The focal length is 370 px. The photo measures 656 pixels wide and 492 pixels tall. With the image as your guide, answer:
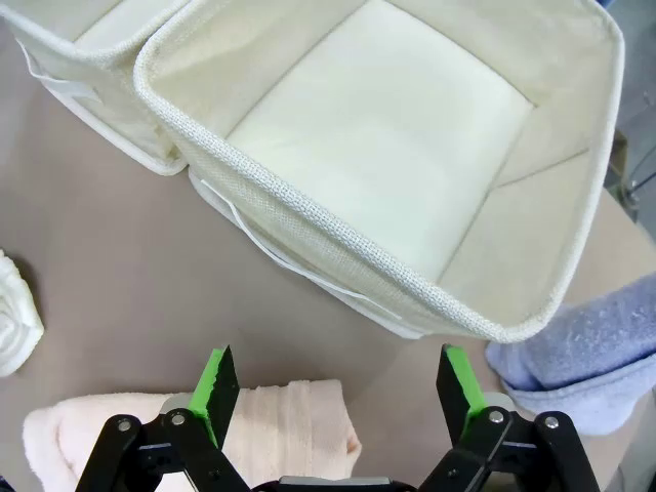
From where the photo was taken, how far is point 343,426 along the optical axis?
24.0 cm

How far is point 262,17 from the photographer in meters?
0.20

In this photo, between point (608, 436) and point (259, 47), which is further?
point (608, 436)

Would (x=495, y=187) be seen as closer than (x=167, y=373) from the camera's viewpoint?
No

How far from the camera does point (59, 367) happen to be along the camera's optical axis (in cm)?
22.8

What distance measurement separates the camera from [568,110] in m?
0.24

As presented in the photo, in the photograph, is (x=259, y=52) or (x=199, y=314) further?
(x=199, y=314)

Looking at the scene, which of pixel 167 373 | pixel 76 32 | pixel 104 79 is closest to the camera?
pixel 104 79

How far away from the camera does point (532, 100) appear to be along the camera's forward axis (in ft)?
1.04

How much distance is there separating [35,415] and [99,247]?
13.6 cm

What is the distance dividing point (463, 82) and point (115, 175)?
32.0cm

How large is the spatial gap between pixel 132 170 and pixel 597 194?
0.31 metres

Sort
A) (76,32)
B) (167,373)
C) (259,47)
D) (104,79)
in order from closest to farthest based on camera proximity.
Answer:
(104,79) < (259,47) < (167,373) < (76,32)

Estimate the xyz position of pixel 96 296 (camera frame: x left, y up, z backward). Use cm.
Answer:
(17.5, -3.2, -24.2)

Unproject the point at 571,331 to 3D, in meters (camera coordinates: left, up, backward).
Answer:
(-0.140, -0.045, -0.180)

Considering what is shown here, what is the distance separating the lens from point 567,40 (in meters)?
0.23

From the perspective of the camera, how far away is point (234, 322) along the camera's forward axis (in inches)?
9.99

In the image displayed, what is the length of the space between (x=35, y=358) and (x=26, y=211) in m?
0.12

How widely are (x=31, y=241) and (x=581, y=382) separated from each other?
0.42 m

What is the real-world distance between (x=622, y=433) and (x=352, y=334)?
0.34m

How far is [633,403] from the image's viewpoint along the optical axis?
23.4 centimetres

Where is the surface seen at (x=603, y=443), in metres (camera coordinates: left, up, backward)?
(-0.289, -0.199, -0.277)

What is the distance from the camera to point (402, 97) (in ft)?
0.99
